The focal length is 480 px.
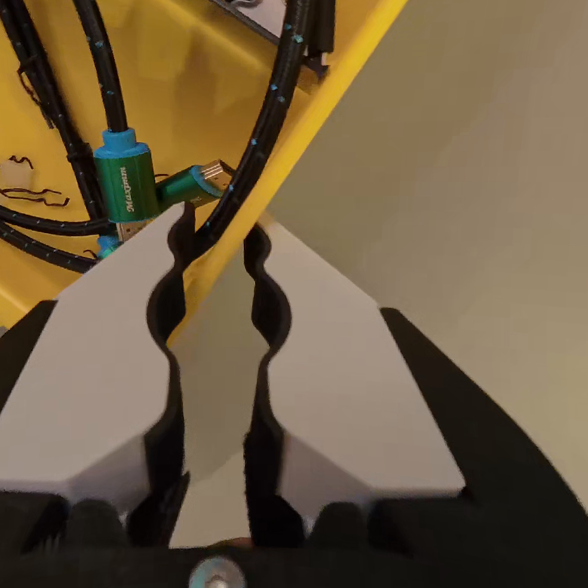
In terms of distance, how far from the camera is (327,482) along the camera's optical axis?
70 mm

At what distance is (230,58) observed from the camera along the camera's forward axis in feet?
0.63

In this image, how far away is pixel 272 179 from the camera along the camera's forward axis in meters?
0.11

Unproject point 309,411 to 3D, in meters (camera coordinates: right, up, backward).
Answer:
(0.001, -0.018, -0.076)

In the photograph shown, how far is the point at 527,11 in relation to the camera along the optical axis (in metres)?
0.19

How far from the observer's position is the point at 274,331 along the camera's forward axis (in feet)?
0.34

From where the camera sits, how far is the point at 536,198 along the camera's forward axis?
0.21 metres

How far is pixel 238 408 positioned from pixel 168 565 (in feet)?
0.64

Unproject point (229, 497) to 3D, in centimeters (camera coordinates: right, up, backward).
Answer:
(-3.8, -10.5, -25.7)

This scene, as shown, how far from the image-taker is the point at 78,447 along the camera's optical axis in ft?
0.21

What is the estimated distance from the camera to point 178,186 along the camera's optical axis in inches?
6.12

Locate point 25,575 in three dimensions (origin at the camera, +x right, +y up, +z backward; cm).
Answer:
(-2.9, -2.9, -4.8)

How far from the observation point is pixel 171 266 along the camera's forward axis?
3.99 inches
